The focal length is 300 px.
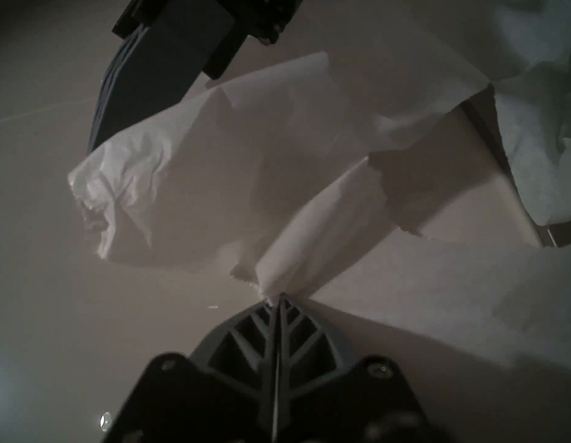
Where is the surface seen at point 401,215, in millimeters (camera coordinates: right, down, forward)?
(55, -3, 142)

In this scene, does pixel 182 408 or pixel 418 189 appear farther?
pixel 418 189

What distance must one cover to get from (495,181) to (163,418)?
0.18 meters

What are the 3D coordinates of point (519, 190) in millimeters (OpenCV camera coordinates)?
(120, -16, 142)

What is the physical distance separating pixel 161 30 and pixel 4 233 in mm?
154

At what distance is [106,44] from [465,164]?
380mm

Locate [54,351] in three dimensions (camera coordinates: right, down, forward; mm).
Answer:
(-98, 55, 109)

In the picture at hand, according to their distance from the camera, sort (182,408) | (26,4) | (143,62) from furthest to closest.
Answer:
1. (26,4)
2. (143,62)
3. (182,408)

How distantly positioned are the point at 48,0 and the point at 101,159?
2.912ft

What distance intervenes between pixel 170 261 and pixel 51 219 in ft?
0.29

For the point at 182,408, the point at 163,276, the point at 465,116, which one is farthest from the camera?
the point at 465,116

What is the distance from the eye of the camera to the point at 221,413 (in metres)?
0.06

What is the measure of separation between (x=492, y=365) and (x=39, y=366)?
0.589 feet

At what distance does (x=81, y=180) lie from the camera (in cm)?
11.3

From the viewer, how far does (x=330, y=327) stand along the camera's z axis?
0.10 m

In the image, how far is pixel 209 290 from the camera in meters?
0.13

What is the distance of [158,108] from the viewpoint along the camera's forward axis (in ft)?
0.38

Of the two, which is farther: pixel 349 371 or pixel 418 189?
pixel 418 189

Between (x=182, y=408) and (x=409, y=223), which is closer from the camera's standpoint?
(x=182, y=408)

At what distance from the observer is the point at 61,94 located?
24.3cm

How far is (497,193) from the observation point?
5.70 inches

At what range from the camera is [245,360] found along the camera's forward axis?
0.278 ft

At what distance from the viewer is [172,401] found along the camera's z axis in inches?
2.45
